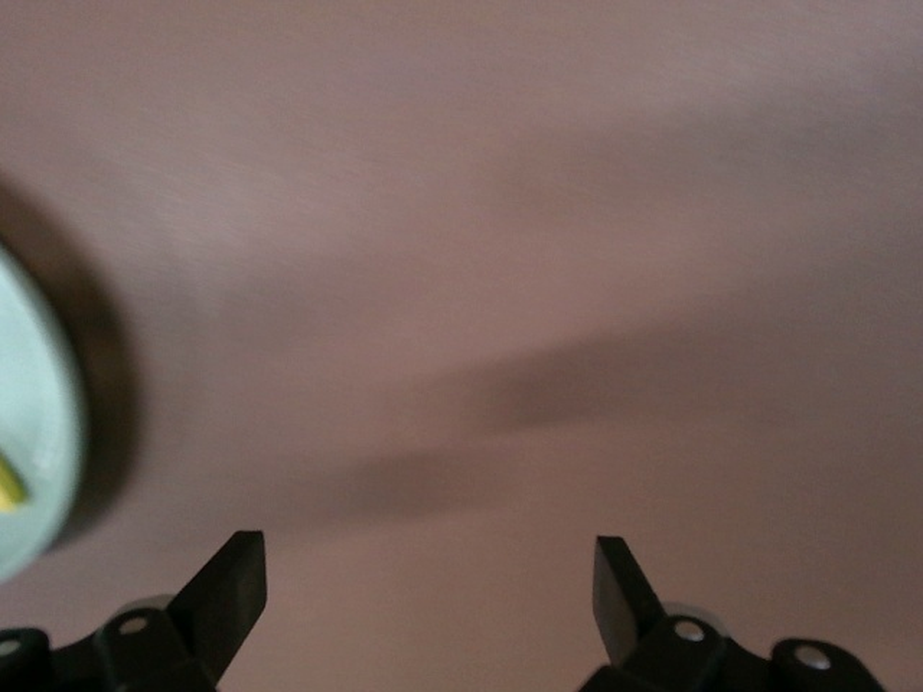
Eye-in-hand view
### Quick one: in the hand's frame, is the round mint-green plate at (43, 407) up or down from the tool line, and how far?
3.3 cm up

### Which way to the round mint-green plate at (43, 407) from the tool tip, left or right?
left

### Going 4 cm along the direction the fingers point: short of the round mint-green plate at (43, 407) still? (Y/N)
Y

